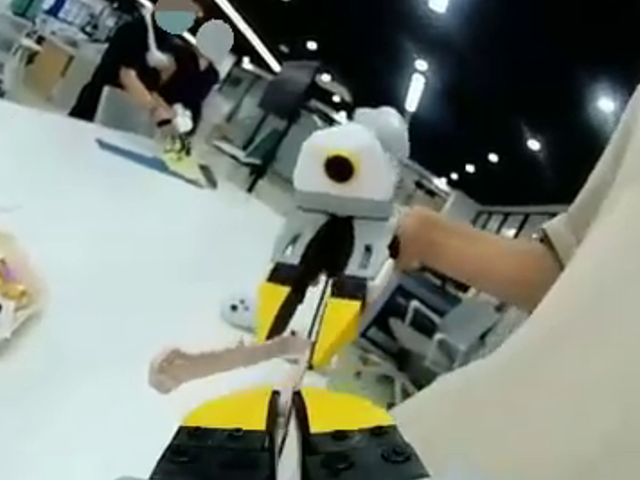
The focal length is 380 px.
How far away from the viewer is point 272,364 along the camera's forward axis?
2.068 ft

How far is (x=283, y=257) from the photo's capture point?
27.1 centimetres

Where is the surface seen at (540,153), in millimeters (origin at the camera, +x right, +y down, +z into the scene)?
(2800, -1009, 4133)

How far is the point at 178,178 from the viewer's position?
1336 mm

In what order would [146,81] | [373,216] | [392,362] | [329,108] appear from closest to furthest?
[373,216] < [146,81] < [392,362] < [329,108]

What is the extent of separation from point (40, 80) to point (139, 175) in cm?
391.5

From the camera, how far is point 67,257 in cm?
49.2

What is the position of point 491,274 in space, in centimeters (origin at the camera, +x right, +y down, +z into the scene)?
(20.2, 4.3, 41.5)

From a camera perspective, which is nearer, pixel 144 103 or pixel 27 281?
pixel 27 281

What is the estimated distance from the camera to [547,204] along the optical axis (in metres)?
5.425

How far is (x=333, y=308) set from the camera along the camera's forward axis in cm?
23.3

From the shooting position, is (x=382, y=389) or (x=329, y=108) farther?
(x=329, y=108)

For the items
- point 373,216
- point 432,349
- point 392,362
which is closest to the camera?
point 373,216

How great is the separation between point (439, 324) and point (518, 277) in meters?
2.430

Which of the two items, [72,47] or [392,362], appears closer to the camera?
[392,362]

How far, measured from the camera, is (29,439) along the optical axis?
22.5cm

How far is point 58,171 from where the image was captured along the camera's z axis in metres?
0.714

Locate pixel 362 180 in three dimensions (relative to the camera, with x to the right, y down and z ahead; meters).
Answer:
(0.031, -0.043, 0.274)

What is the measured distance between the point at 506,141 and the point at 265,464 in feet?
17.014

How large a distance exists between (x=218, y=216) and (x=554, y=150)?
13.813ft

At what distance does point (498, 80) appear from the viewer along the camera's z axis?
11.246 feet

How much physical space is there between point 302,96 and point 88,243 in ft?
5.562

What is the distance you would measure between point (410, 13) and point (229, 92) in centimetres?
292.4
